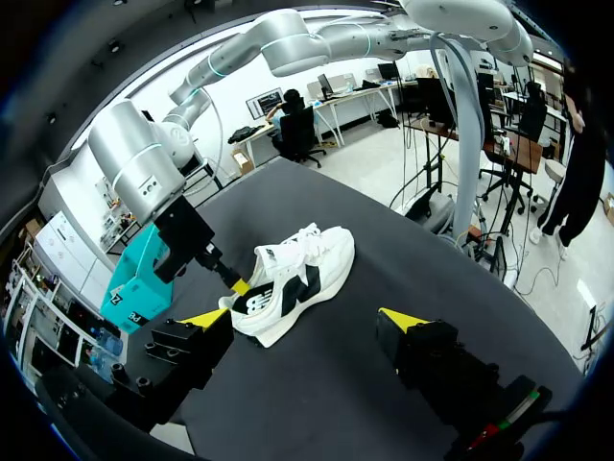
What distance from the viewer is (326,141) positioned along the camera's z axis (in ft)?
10.680

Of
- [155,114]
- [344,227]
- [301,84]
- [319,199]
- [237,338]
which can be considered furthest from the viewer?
[301,84]

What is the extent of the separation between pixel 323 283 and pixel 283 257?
9.0cm

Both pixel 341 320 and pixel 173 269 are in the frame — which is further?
pixel 341 320

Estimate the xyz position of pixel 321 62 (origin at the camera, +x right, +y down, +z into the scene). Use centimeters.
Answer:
(3.8, -40.1, 34.3)

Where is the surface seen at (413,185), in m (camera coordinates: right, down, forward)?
(0.992, -0.457, 1.643)

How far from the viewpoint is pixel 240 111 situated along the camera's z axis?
2612mm

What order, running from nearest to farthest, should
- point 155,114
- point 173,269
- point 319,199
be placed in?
point 173,269 < point 319,199 < point 155,114

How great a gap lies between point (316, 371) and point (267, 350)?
10.5cm

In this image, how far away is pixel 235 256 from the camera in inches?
22.49

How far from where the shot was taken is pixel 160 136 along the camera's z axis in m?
0.223

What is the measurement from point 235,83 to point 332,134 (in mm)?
1964

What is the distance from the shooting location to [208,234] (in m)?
0.266

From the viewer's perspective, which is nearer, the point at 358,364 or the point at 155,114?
the point at 358,364

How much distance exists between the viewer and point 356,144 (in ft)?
9.278

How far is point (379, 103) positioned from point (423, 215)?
3842 mm

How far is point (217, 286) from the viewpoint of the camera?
0.505 m

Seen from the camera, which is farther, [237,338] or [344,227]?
[344,227]

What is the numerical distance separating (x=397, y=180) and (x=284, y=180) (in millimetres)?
1472

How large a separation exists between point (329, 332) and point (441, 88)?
3.348 ft

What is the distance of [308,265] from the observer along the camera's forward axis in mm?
357

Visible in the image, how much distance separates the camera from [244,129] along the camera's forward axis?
2.627m

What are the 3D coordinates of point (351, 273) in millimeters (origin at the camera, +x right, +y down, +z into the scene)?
(92, 75, 391)
